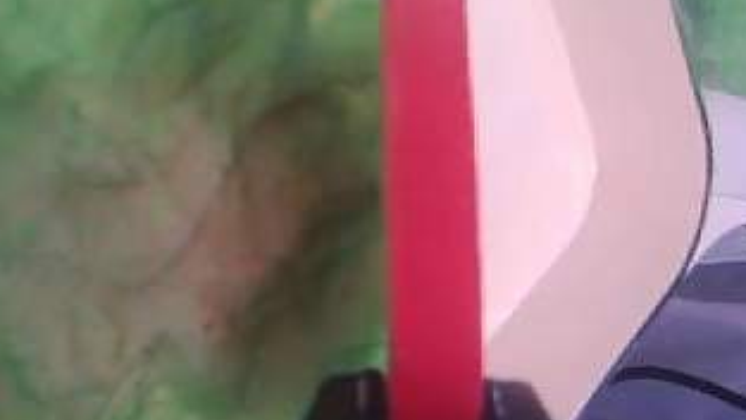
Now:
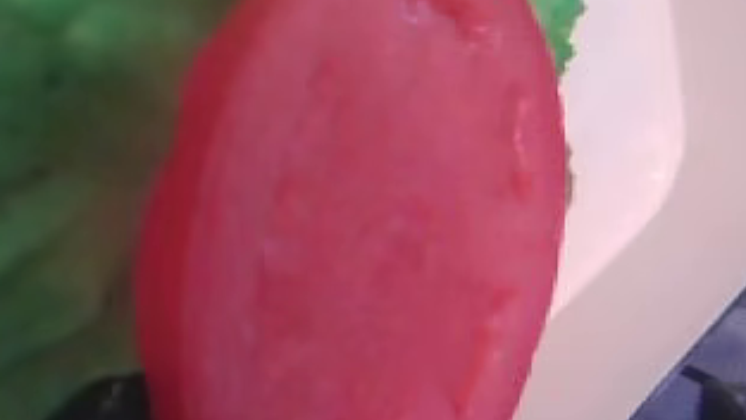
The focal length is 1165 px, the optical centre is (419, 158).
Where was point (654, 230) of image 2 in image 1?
[574, 250]
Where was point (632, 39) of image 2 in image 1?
[520, 69]
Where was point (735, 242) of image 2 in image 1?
[652, 251]
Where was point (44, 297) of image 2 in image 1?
out of view
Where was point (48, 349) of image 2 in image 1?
out of view
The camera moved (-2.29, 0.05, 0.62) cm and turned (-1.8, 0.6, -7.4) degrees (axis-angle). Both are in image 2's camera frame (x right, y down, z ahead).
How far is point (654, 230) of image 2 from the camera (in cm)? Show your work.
Same point in image 1: (574, 250)
Lens distortion: small
Corrected for the turn = (574, 250) rotated by (1.8, -0.6, 7.4) degrees = (551, 232)
Shift in x = 551 - 654 = -103 px
Pixels from centre = 551 - 419 = 132 px
Depth = (focal length × move right - pixels from centre × move ahead) / shift = (1165 × (-2.29) - 132 × 0.62) / (-103) = (-2667.85 - 81.84) / (-103) = -2749.69 / (-103) = 26.7 cm
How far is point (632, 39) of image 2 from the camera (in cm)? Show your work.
Same point in image 1: (520, 69)
Lens distortion: small
Corrected for the turn = (520, 69) rotated by (1.8, -0.6, 7.4) degrees = (521, 45)
Shift in x = 521 - 632 = -111 px
Pixels from centre = 521 - 419 = 102 px
Depth = (focal length × move right - pixels from centre × move ahead) / shift = (1165 × (-2.29) - 102 × 0.62) / (-111) = (-2667.85 - 63.24) / (-111) = -2731.09 / (-111) = 24.6 cm
